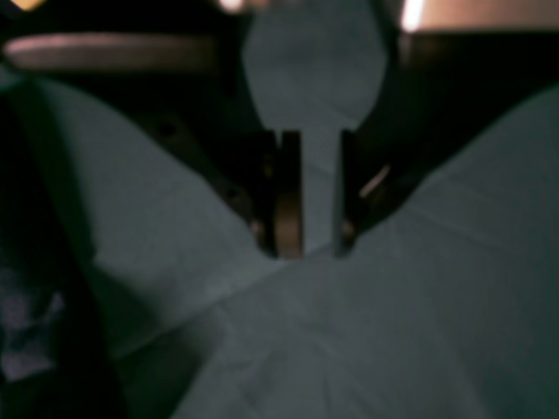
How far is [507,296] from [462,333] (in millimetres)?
38

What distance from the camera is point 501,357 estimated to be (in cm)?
19.1

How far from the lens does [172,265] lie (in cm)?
19.7

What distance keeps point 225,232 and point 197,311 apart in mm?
51

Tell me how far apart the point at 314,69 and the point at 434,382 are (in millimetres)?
215

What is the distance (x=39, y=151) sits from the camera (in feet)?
0.648

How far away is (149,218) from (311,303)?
0.114 metres

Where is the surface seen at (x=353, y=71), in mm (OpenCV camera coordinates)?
(47, -88, 189)

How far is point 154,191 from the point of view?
19.6 centimetres

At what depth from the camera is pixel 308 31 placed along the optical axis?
0.621ft

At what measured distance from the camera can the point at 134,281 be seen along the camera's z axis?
0.198m

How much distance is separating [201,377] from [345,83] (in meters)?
0.204

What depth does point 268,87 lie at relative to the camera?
191mm

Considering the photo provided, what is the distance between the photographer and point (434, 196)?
18.9 centimetres

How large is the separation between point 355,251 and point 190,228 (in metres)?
0.106

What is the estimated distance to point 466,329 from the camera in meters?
0.191

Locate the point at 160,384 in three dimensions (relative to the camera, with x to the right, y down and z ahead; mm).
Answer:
(-70, 105, 199)

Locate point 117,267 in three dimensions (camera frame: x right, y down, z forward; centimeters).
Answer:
(-9.5, 3.5, 19.8)
